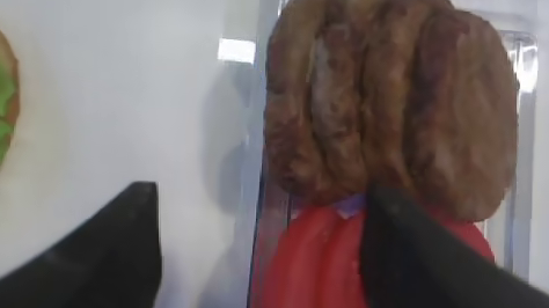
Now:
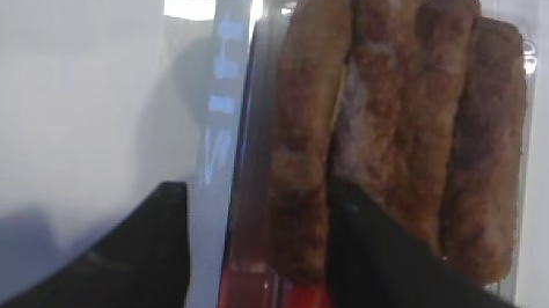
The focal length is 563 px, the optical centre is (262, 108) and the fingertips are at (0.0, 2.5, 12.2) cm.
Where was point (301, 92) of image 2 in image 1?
[280, 55]
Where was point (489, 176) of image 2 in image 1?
[433, 116]
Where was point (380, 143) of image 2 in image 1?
[338, 87]
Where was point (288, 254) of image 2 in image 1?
[279, 164]
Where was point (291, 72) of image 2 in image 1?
[275, 44]
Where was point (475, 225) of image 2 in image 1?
[427, 152]
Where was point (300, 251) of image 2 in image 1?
[287, 163]
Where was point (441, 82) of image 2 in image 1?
[390, 49]
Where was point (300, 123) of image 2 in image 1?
[280, 75]
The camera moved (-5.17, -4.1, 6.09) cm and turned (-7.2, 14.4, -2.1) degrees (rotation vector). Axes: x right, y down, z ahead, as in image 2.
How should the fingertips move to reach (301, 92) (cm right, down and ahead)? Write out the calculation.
Match in image 1: (280, 55)
Lens distortion: small
With the camera's turn undone = (280, 55) rotated by (7.2, -14.4, 2.1) degrees = (139, -22)
Disparity in x = 139 - 301 = -162 px
Pixels from centre = 139 - 262 = -123 px
Depth = (focal length * move right - pixels from centre * move ahead) / disparity = (563 * (-5.17) - (-123) * 6.09) / (-162) = (-2910.71 - (-749.07)) / (-162) = -2161.64 / (-162) = 13.3 cm
Right of the camera = (x - centre x) * depth / focal length = (301 - 262) * 13.3 / 563 = 0.9 cm
Down from the camera = (y - centre y) * depth / focal length = (92 - 108) * 13.3 / 563 = -0.4 cm
From the fingertips = (right, down, depth) - fingertips = (0.9, -0.4, 13.3) - (0.0, 2.5, 12.2) = (0.9, -2.9, 1.1) cm
If I closed now, would that point be between the fingertips? no
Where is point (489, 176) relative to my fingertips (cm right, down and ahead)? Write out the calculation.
Match in image 1: (433, 116)
Lens distortion: small
With the camera's turn undone = (433, 116) rotated by (7.2, -14.4, 2.1) degrees = (288, 49)
Disparity in x = 288 - 489 = -201 px
Pixels from centre = 288 - 262 = 26 px
Depth = (focal length * move right - pixels from centre * move ahead) / disparity = (563 * (-5.17) - 26 * 6.09) / (-201) = (-2910.71 - 158.34) / (-201) = -3069.05 / (-201) = 15.3 cm
Right of the camera = (x - centre x) * depth / focal length = (489 - 262) * 15.3 / 563 = 6.2 cm
Down from the camera = (y - centre y) * depth / focal length = (176 - 108) * 15.3 / 563 = 1.8 cm
From the fingertips = (right, down, depth) - fingertips = (6.2, 1.8, 15.3) - (0.0, 2.5, 12.2) = (6.2, -0.7, 3.1) cm
If I closed now, would that point be between the fingertips? no
